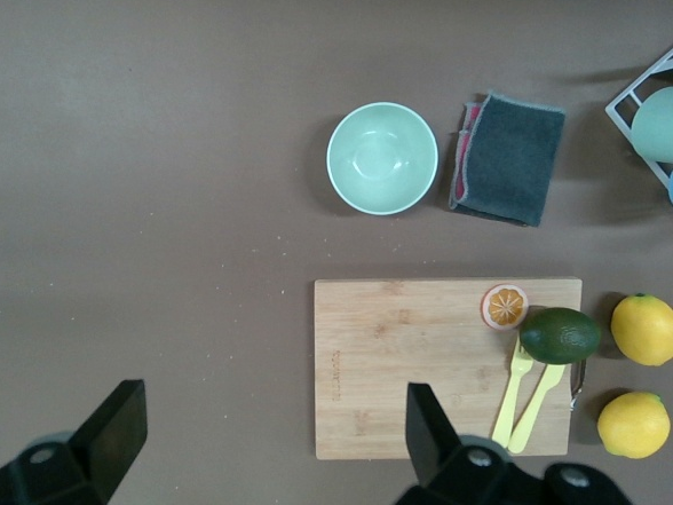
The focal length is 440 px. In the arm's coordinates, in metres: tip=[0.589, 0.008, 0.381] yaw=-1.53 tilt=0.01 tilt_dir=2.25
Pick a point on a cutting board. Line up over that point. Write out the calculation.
Cutting board: pixel (387, 333)
Where the gripper would land: (299, 243)
Error right in the image ≈ 0.107 m
Error up in the image ≈ -0.112 m
Image right, in the arm's axes = (cos(yaw), sin(yaw)) = (cos(-1.53), sin(-1.53)) = (0.041, -0.999)
Image up, in the arm's axes = (-sin(yaw), cos(yaw)) = (0.999, 0.041)
Move = error right × image right + error up × image up = 0.107 × (0.041, -0.999) + (-0.112) × (0.999, 0.041) = (-0.108, -0.111) m
New position = tip + move = (0.589, 0.008) + (-0.108, -0.111) = (0.481, -0.103) m
Distance to move = √((-0.108)² + (-0.111)²) = 0.155 m
Lined up before moving (within 0.02 m)? 0.155 ≥ 0.02, so no
